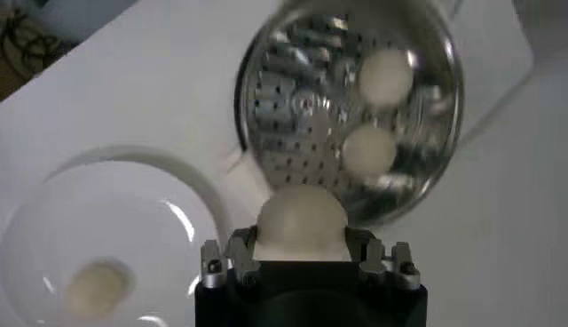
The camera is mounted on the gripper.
### Along the viewing direction, how far away is the point at x=59, y=91?
16.8 in

### Report the depth value at the point at x=537, y=275.
20.7 in

### quick q: the point at x=552, y=190 under 40 in from the cam? (Y/N)
Y

### What is the depth separation between the point at x=168, y=152 and the point at x=469, y=135, the farther of the two?
7.4 in

### The point at x=65, y=216 is less than 10 in from camera, true? (Y/N)
N

### Determine the distance from the point at x=537, y=275 to the point at x=552, y=190.
6.2 in

